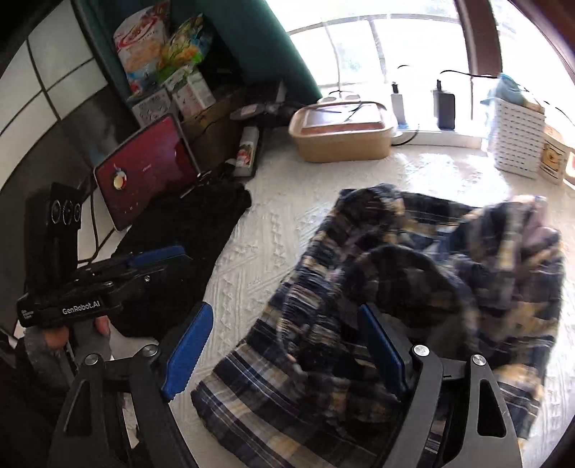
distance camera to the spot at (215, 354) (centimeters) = 19.3
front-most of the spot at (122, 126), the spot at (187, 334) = spot at (187, 334)
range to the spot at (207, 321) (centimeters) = 10.4
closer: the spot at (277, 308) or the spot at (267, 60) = spot at (277, 308)
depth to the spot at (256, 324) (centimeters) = 17.8
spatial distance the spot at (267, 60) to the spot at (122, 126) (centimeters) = 48.5
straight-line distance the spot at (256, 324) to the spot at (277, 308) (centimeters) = 2.4
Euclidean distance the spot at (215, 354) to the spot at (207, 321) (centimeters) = 11.6
